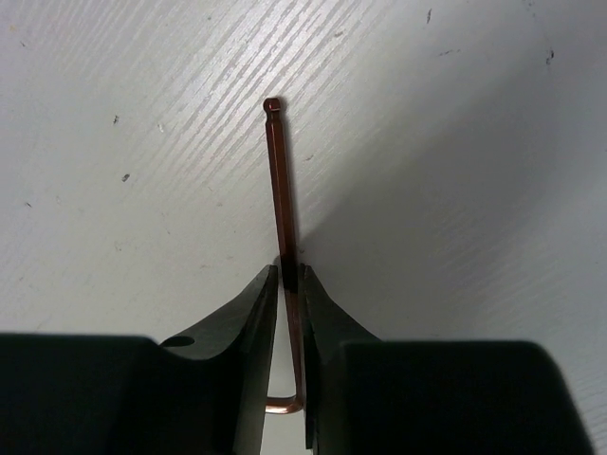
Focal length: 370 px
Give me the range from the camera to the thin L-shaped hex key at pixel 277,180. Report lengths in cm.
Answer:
Roughly 13.1 cm.
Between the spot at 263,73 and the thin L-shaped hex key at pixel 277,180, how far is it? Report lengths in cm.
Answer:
Roughly 3.5 cm.
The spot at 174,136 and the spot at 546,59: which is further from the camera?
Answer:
The spot at 174,136.
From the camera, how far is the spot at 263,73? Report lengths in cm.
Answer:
Roughly 12.0 cm.
